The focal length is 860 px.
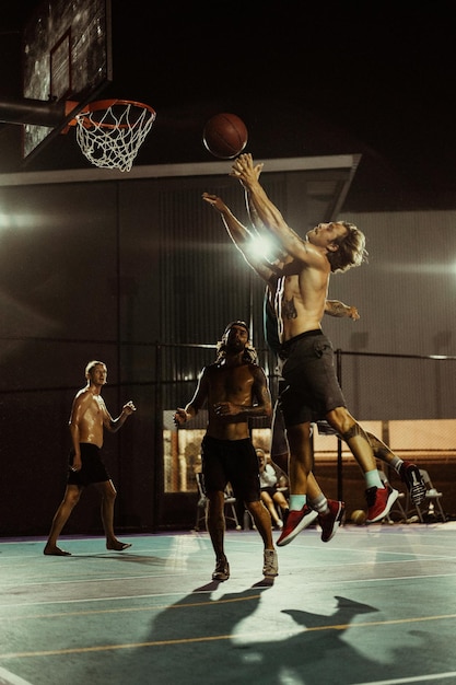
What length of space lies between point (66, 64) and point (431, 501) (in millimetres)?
11808

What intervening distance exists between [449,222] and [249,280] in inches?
380

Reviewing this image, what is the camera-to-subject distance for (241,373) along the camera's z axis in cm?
808

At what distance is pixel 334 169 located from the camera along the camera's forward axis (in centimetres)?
1906

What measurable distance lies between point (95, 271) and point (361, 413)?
27.1ft

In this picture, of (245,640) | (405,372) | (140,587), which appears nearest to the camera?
(245,640)

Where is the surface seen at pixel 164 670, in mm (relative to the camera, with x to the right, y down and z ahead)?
(-299, 1543, 4035)

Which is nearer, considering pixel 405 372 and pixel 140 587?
pixel 140 587

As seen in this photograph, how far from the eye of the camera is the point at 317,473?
859 inches

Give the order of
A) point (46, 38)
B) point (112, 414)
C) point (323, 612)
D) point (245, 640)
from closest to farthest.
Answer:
point (245, 640)
point (323, 612)
point (46, 38)
point (112, 414)

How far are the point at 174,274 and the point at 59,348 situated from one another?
2959 mm

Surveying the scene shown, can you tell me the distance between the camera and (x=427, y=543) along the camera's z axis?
40.0 feet

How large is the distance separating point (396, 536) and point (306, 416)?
814 cm

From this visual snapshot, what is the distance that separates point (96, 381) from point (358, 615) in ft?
21.0

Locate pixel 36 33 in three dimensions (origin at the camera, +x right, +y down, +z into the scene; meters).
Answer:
(-2.65, -4.28, 11.88)

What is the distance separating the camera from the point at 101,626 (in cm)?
526

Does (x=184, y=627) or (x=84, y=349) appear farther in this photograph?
(x=84, y=349)

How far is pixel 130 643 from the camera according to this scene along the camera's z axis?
4.68 m

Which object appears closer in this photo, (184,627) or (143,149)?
(184,627)

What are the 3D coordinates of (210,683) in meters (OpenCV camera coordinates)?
(-0.08, 1.50, 3.78)

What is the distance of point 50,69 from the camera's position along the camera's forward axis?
11.4m

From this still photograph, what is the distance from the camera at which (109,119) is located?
13203 mm

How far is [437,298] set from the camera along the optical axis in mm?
24953
